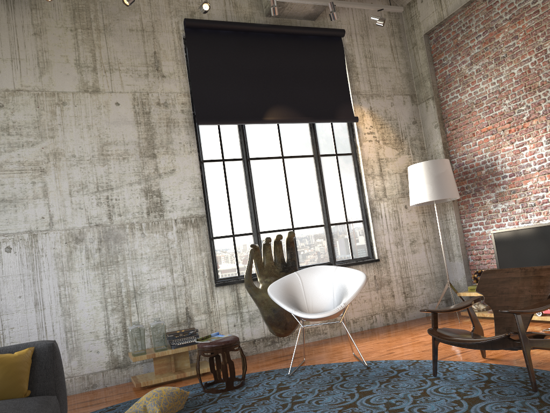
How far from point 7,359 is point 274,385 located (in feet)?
7.73

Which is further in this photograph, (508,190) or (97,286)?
(508,190)

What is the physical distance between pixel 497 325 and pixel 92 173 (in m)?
4.64

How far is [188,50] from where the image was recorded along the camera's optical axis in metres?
6.35

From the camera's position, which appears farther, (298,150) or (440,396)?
(298,150)

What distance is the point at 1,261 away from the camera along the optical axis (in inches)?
206

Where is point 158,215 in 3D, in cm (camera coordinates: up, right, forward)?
(8, -146, 594)

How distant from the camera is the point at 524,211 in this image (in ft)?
20.5

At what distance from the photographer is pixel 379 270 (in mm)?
7059

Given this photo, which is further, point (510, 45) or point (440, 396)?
point (510, 45)

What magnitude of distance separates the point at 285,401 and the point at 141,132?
12.4 ft

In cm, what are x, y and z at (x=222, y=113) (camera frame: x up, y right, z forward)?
(146, -71, 642)

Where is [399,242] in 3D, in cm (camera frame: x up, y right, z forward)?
(-31, 190, 726)

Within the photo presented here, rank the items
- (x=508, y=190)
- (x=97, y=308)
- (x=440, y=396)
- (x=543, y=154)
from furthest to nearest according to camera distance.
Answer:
1. (x=508, y=190)
2. (x=543, y=154)
3. (x=97, y=308)
4. (x=440, y=396)

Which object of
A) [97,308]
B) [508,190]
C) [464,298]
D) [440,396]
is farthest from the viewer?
[464,298]

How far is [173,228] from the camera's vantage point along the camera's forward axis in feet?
19.6

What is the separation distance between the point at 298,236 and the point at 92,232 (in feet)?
8.95

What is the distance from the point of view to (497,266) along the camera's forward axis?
630 centimetres

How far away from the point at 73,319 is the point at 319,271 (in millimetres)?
2856

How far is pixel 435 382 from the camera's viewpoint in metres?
3.82

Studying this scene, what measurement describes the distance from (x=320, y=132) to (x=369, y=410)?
4584mm

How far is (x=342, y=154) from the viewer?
720 cm

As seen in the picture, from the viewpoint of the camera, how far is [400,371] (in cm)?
430
